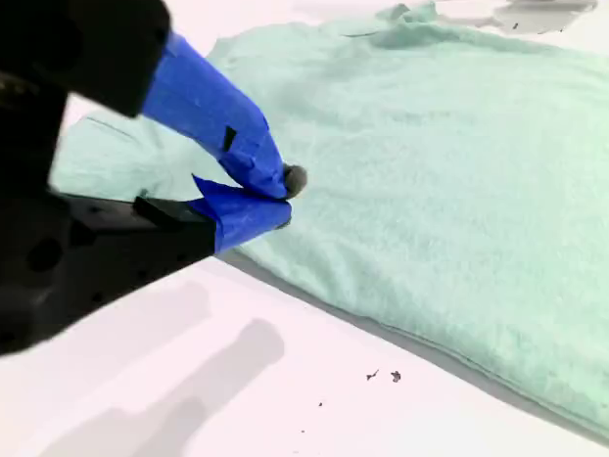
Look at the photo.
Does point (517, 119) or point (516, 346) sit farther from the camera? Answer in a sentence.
I think point (517, 119).
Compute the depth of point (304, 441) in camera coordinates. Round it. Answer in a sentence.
I'd say 0.09 meters.
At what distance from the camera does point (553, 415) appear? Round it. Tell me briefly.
Approximately 0.08 meters.
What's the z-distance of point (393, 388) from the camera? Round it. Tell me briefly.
Around 0.09 meters.
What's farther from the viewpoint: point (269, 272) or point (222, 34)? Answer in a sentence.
Point (222, 34) is further away.
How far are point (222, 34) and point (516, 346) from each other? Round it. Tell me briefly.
Approximately 0.26 meters.
